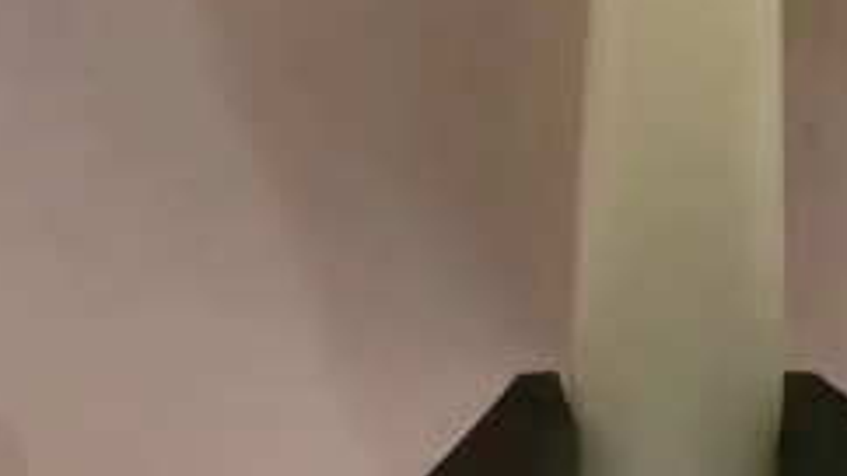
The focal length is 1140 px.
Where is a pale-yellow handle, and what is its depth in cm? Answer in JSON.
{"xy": [680, 117], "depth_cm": 9.1}
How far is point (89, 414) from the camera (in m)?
0.116
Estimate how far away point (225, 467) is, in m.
0.120
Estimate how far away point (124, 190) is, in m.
0.104
